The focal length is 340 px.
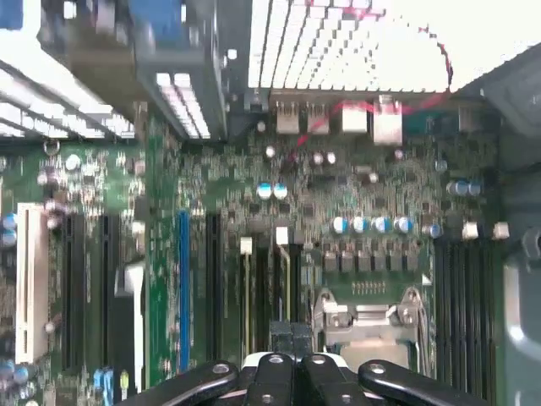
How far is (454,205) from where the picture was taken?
21.6 cm

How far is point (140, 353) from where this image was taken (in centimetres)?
13.1

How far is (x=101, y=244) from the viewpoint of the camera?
0.639 feet

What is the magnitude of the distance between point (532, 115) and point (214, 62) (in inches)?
5.97

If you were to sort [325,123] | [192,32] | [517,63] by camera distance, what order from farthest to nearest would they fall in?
[325,123], [517,63], [192,32]

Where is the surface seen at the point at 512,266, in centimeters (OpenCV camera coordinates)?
(15.8, 3.8, 21.5)

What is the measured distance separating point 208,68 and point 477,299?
216 millimetres

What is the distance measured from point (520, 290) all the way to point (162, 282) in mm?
217

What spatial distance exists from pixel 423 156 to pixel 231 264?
14.1 centimetres

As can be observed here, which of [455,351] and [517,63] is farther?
[455,351]

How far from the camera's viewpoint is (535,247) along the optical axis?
0.196 m

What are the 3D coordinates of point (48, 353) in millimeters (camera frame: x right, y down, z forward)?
(-129, 85, 194)

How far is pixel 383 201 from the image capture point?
0.696ft

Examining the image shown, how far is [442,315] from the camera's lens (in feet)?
0.693

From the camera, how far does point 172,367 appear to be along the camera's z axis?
0.558ft

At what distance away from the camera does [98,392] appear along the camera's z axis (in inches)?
7.70

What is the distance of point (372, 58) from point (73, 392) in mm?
239

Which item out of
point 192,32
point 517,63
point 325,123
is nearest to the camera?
point 192,32

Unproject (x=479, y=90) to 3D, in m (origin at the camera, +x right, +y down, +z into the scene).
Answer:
(0.111, -0.062, 0.175)

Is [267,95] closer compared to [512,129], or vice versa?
[267,95]

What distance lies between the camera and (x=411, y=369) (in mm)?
207

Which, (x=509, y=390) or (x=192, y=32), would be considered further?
(x=509, y=390)

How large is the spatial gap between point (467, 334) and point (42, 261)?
0.861ft
